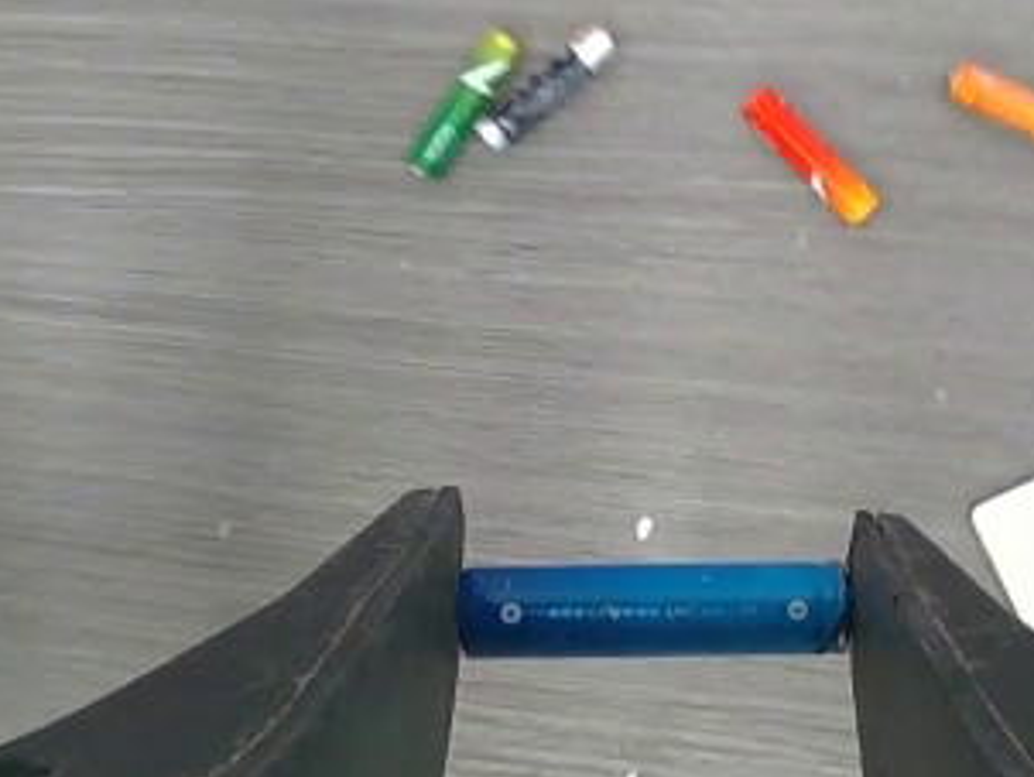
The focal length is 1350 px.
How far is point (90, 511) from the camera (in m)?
0.364
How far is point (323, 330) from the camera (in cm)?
36.0
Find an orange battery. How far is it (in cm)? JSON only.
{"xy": [991, 94], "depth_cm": 33.2}
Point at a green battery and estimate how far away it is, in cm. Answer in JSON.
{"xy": [494, 59], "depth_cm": 35.2}
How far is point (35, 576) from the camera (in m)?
0.364
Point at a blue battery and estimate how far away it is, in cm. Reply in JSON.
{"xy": [518, 607], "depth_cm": 14.3}
